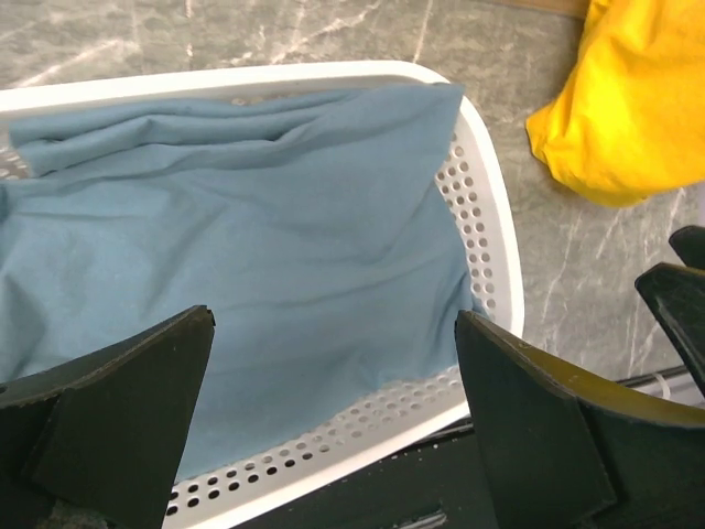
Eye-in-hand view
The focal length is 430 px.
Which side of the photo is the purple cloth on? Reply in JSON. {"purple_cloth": null, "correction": "No cloth here is purple; the one at the top right is yellow."}
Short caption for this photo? Gripper above a laundry basket
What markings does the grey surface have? It has pale, marble-like veins running across it.
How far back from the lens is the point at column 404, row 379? approx. 32.7 cm
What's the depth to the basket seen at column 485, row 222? approx. 31.8 cm
